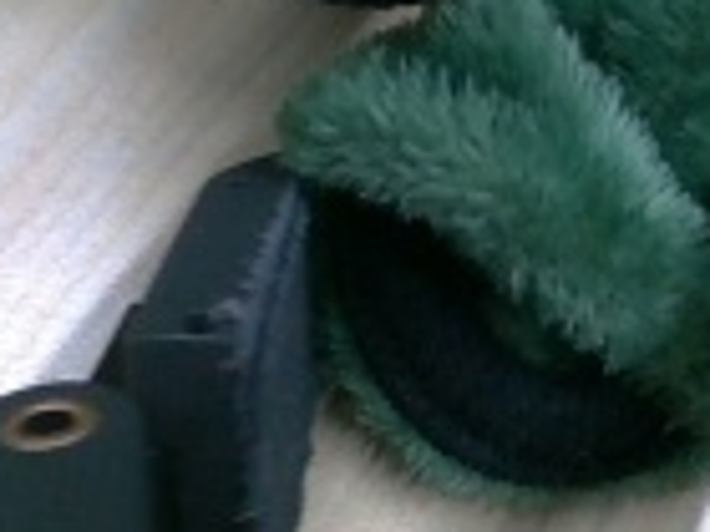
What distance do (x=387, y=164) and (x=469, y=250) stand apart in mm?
14

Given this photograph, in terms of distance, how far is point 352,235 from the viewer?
0.09 m

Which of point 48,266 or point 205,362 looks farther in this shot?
point 48,266

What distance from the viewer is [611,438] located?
0.335ft

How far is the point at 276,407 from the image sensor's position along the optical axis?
7.6cm

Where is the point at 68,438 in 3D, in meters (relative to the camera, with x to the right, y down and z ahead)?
(-0.017, 0.010, 0.067)

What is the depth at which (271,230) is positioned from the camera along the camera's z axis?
81 mm

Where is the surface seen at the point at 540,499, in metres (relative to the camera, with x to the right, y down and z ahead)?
(0.018, 0.022, 0.108)

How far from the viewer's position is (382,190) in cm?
8.5

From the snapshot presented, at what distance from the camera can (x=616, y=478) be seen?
0.346 ft

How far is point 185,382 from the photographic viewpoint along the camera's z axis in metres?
0.07

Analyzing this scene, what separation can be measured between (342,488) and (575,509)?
0.02 metres

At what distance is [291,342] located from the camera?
0.267 ft

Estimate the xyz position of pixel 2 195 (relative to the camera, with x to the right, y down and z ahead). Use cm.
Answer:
(-3.7, -0.8, 11.8)

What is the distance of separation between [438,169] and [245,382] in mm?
31

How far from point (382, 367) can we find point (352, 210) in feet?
0.05

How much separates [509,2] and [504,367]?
0.03 metres

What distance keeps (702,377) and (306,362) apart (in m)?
0.03

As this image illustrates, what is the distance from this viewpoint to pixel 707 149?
89 mm
